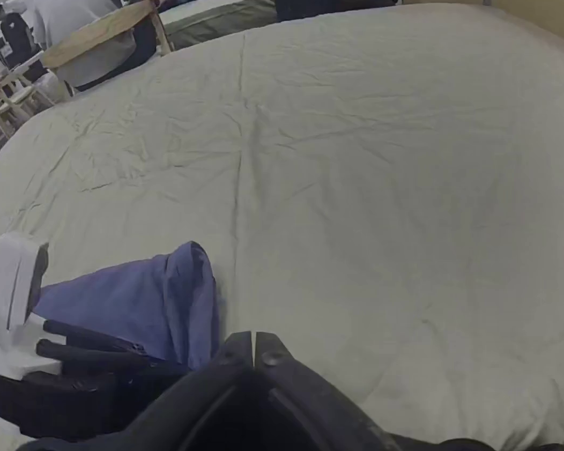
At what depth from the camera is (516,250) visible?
0.783 ft

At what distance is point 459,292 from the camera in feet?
0.760

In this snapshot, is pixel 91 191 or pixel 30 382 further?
pixel 91 191

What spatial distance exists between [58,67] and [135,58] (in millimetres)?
329

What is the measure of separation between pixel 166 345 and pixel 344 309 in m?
0.147

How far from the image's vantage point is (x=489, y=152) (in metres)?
0.322

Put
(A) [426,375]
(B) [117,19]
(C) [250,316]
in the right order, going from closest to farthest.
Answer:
(A) [426,375] < (C) [250,316] < (B) [117,19]

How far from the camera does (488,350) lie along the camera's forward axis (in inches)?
7.67

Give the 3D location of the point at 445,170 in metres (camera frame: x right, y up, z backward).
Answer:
(0.192, 0.060, -0.319)

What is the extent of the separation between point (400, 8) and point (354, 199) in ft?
3.025

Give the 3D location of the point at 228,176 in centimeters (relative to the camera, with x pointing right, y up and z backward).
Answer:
(-6.9, 6.4, -38.8)

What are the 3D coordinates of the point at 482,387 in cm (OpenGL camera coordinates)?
(15.3, -12.4, -18.0)

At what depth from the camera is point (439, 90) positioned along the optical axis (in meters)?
0.428

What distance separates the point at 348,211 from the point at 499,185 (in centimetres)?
18.2

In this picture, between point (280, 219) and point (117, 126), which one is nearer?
point (280, 219)

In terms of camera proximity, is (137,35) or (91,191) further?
(137,35)

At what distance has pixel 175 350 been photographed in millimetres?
213

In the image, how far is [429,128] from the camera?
0.373 metres

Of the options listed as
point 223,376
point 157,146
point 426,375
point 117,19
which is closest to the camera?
point 223,376

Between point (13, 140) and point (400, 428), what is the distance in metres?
1.365

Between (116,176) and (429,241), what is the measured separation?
46.3 centimetres

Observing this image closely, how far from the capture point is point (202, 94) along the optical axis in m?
0.586

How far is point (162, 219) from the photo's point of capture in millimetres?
361
